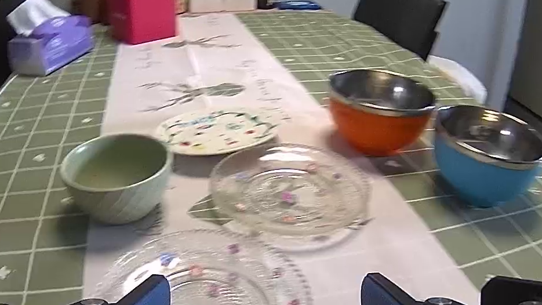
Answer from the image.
Prompt: The white floral plate near [222, 130] is fixed in place; which horizontal direction should the green bowl near [109, 167] be shifted to reach it?
A: right
B: left
Response: A

Prompt: To get to the blue bowl near [476, 167], must the green bowl near [109, 167] move right or left in the picture?
A: right
B: left
Response: A

Prompt: Horizontal position check: is the orange bowl near [379, 109] right or left of the blue bowl near [476, 167] in the image?
A: right
B: left
Response: B

Prompt: Considering only width, is the orange bowl near [379, 109] too wide to pass between fingers opened to 6 cm?
A: Yes
B: No
Response: A

Prompt: Picture-wise, does getting the green bowl near [109, 167] to the orange bowl near [379, 109] require moving it down or up?
A: up
B: down
Response: A

